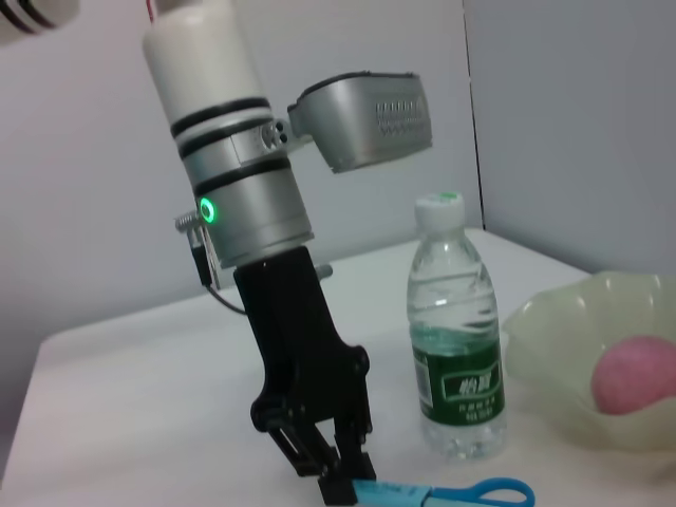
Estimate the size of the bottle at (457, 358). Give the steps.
Real size ≈ 18.3 cm
Opposite edges: (437, 194), (470, 457)
Apparent size = √((470 − 437)² + (457 − 194)²) = 265 px
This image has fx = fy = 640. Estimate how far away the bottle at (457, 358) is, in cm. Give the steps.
Distance = focal length × real size / apparent size = 640 × 18.3 / 265 = 44.2 cm
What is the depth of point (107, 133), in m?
0.77
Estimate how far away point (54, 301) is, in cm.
80.6
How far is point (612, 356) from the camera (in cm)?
43.8
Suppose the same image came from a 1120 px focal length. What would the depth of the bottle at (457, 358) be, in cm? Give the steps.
Distance = focal length × real size / apparent size = 1120 × 18.3 / 265 = 77.3 cm
